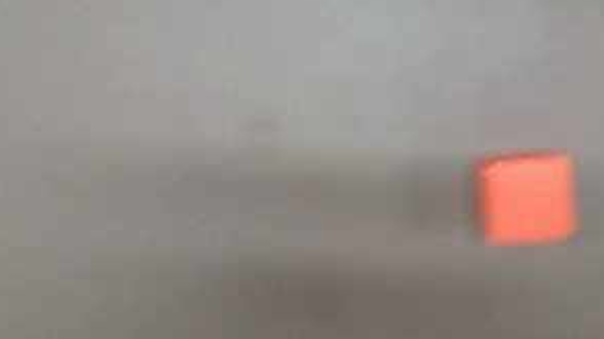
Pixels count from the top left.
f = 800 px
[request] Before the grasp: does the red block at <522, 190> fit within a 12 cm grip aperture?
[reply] Yep.
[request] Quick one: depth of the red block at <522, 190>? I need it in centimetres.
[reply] 48.6 cm or so.
